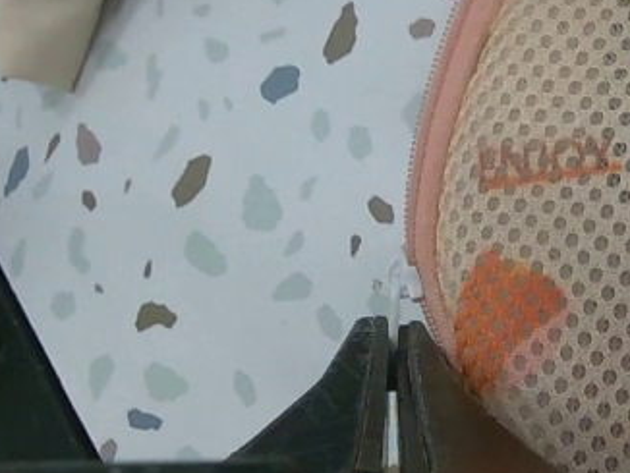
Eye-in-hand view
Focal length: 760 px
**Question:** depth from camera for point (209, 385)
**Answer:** Roughly 23.9 cm.

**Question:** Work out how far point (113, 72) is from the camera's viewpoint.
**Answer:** Roughly 29.9 cm.

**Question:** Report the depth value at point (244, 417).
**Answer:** Roughly 22.8 cm.

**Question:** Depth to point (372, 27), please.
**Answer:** Roughly 22.7 cm.

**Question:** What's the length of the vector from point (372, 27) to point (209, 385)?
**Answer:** Roughly 12.0 cm.

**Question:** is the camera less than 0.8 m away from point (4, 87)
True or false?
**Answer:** True.

